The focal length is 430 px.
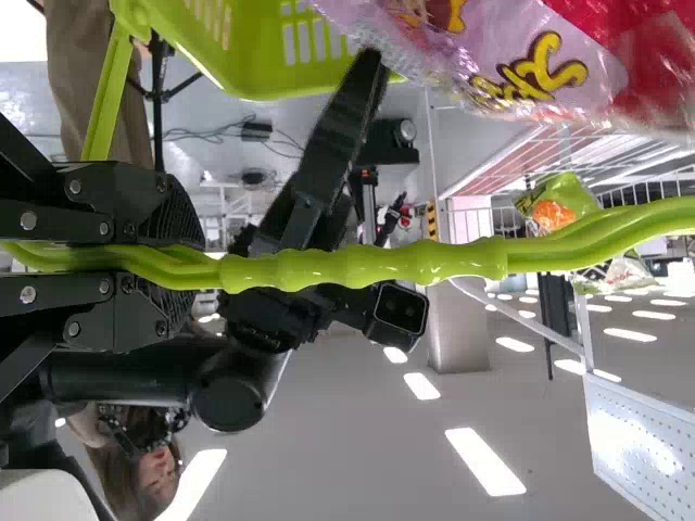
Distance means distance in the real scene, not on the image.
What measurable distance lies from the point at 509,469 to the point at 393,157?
2.465 m

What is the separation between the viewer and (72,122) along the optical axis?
1196mm

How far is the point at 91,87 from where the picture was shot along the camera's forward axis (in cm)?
116.3

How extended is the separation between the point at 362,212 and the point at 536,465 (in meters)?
2.325

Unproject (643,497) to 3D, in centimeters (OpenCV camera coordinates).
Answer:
(46.1, 37.5, 65.6)

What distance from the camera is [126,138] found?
50.86 inches

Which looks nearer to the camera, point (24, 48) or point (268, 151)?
point (24, 48)

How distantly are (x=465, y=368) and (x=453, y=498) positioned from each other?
9.186ft

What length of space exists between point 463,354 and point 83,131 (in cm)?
524.6

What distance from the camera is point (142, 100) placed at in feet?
4.398

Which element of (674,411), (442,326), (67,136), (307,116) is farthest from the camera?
(442,326)

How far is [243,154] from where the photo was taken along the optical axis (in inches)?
129.09

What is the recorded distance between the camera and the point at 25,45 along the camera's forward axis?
153.4 centimetres

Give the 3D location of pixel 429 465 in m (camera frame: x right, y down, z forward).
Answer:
(0.658, 1.662, 3.371)

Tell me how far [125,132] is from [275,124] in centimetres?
151.0

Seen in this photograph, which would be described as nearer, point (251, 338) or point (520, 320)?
point (251, 338)

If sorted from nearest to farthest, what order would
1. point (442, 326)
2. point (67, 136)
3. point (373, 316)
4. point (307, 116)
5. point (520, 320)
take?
point (373, 316), point (520, 320), point (67, 136), point (307, 116), point (442, 326)

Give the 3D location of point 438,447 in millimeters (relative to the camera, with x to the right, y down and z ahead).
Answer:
(778, 1631, 3611)

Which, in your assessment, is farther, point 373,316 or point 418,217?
point 418,217

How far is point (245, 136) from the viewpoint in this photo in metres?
2.725

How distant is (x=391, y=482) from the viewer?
3201 mm

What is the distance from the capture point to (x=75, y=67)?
1.138 m

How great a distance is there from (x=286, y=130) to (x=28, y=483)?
2747 mm
